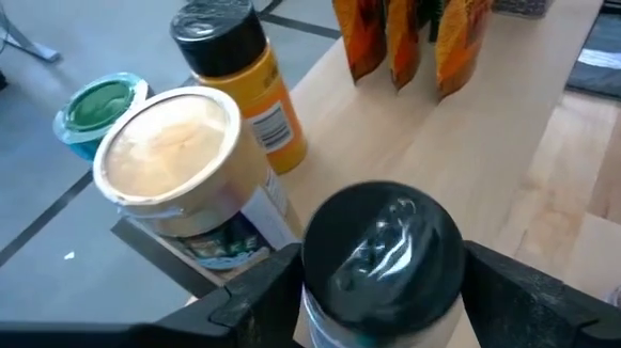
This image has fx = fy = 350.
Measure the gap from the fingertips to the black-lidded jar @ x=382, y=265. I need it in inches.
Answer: 0.8in
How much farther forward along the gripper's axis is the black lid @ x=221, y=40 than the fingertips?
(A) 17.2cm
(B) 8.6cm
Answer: (B) 8.6cm
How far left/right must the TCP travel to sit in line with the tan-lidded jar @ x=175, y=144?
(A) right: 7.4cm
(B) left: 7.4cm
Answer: (B) left: 7.4cm
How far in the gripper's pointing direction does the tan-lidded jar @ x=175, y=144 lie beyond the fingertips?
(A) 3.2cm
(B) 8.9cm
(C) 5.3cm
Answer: (A) 3.2cm
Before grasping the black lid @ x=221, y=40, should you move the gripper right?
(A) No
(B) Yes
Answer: (A) No
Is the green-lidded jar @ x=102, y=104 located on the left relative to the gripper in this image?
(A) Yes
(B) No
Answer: (A) Yes
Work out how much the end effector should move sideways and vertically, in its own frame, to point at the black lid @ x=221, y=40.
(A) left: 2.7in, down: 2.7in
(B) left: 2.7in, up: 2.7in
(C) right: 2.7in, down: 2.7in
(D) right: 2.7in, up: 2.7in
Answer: (B) left: 2.7in, up: 2.7in
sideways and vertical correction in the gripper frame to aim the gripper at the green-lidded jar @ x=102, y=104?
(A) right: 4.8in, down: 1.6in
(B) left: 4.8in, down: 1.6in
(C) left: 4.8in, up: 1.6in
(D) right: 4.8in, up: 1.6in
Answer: (C) left: 4.8in, up: 1.6in
